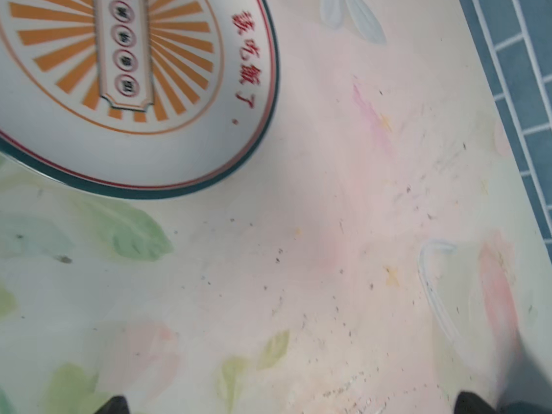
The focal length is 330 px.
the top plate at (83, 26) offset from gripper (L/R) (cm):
10.4 to the left
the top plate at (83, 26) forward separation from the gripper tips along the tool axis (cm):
13.1
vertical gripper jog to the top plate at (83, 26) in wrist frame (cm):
9.5 up
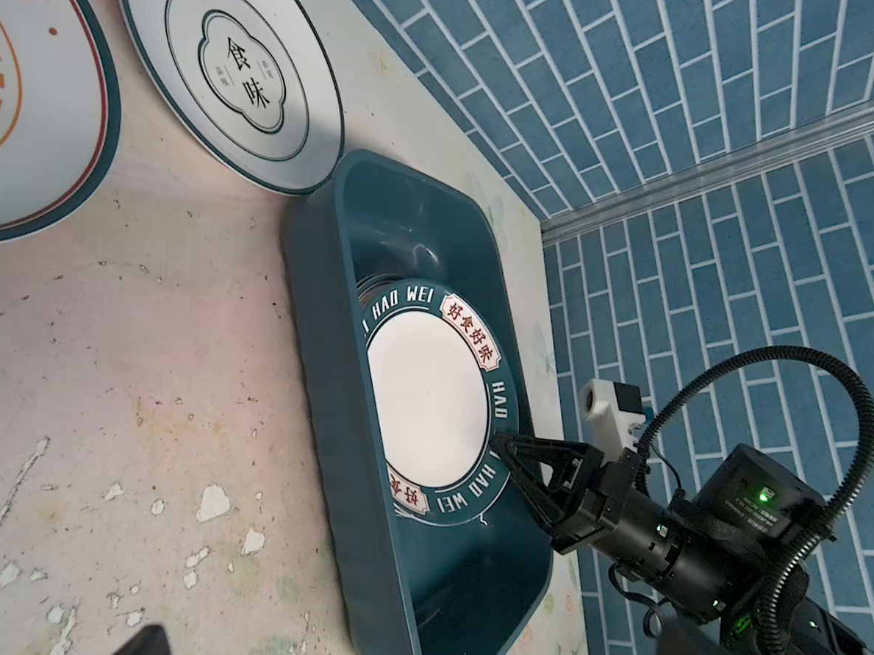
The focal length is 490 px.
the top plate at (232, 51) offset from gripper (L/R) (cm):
12.2 to the left
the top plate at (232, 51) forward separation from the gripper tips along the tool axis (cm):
34.1
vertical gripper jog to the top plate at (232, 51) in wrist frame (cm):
11.2 up
